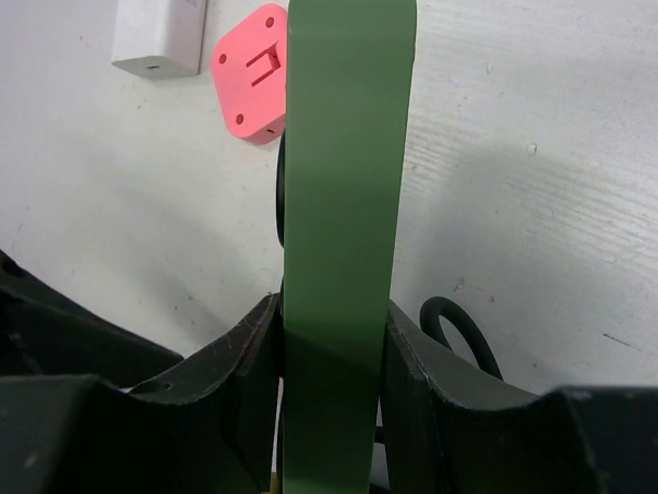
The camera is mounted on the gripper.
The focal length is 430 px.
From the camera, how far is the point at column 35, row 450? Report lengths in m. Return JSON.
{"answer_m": 0.031}
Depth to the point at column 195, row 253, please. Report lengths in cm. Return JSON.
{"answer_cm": 27.5}
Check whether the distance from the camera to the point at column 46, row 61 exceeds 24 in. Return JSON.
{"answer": false}
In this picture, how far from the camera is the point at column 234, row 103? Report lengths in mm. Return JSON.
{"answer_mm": 242}
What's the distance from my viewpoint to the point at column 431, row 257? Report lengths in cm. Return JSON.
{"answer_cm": 19.8}
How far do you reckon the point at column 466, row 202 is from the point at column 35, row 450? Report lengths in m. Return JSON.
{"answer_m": 0.184}
